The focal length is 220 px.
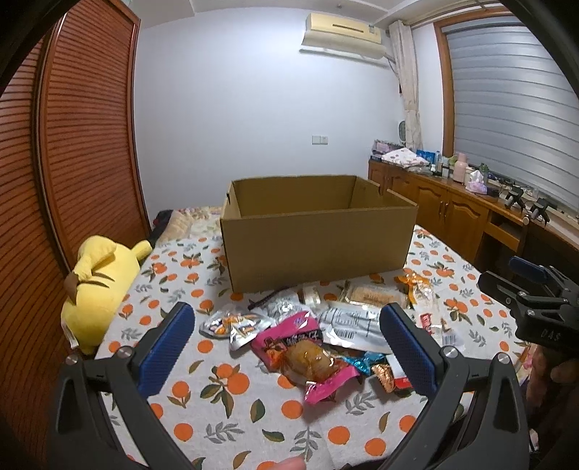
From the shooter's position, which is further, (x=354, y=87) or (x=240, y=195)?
(x=354, y=87)

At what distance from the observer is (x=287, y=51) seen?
1596 millimetres

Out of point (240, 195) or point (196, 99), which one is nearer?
point (240, 195)

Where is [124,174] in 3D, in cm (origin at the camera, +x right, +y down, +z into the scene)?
(-86.0, -34.4, 89.9)

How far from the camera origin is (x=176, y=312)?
9.0 cm

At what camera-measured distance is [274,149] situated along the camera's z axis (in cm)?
206.4

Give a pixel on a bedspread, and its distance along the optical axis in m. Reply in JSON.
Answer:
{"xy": [224, 383], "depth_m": 0.192}

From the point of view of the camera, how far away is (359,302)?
0.918 feet

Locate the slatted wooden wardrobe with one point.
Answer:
(83, 144)

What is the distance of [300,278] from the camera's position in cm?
33.4

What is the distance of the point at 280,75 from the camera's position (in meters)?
1.714

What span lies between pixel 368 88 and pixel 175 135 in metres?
2.061

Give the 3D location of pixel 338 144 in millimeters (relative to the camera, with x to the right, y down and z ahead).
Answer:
(530, -1007, 2148)

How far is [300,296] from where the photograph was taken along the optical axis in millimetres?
314

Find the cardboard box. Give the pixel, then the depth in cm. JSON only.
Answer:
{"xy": [318, 246], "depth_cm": 31.0}

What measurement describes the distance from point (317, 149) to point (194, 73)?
147.8 centimetres

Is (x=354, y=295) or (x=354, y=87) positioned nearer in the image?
(x=354, y=295)

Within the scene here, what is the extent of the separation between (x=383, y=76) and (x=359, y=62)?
33.3cm

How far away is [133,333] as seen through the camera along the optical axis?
236mm

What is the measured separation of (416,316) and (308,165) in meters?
2.154
